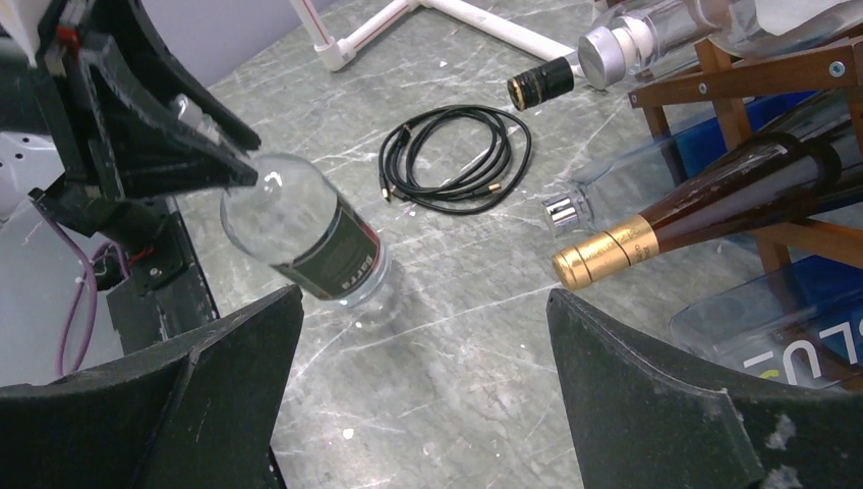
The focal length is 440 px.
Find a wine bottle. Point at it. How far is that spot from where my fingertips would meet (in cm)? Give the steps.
Where the fingertips would meet: pixel (422, 298), depth ≈ 14.9 cm
Wine bottle: pixel (292, 223), depth ≈ 33.2 cm
Forward = object depth - fingertip depth = 33.2 - 14.9 = 18.3 cm
Right of the fingertips ≈ -10.5 cm
Down from the fingertips ≈ -3.3 cm
Distance = √(forward² + right² + down²) = √(18.3² + (-10.5)² + (-3.3)²) = 21.4 cm
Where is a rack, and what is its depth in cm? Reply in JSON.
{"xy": [825, 68], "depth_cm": 21.7}
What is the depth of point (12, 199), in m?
0.722
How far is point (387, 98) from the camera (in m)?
0.638
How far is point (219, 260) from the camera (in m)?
0.569
